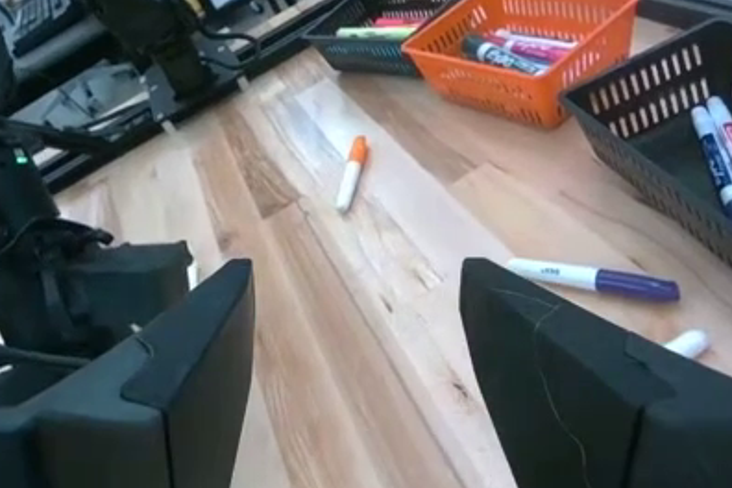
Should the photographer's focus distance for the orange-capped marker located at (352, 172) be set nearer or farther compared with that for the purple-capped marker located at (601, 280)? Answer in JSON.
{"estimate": "farther"}

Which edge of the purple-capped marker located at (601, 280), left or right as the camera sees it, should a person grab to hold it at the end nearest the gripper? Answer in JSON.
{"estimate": "left"}

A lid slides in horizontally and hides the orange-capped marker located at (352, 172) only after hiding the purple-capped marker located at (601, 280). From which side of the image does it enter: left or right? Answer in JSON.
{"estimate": "right"}

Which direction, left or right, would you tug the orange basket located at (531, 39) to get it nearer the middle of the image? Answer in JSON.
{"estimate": "left"}

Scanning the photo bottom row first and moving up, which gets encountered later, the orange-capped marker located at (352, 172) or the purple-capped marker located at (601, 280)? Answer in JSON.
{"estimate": "the orange-capped marker"}

